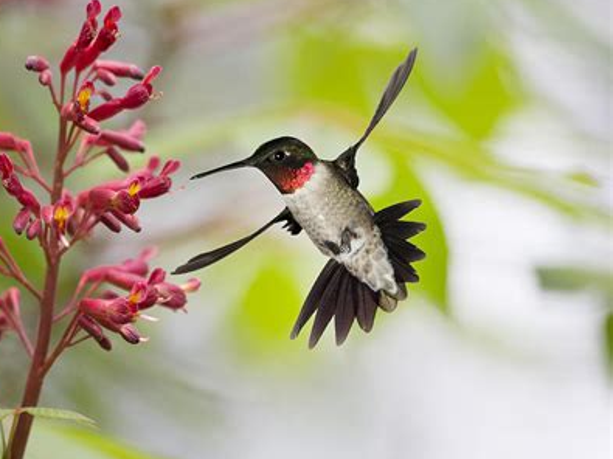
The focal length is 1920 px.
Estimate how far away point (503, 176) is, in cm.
78.4
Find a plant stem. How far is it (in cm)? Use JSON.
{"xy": [36, 362], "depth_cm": 53.9}
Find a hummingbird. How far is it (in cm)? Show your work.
Position in the image: (337, 228)
Edge pixels: (297, 138), (365, 331)
Size in the image = √((365 - 297)² + (331 - 138)²) = 205 px
True size ≈ 4.6 cm
Depth = focal length · true size / size in the image = 1920 · 4.6 / 205 = 43.1 cm
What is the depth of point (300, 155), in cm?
43.6
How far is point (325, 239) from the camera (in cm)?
41.9
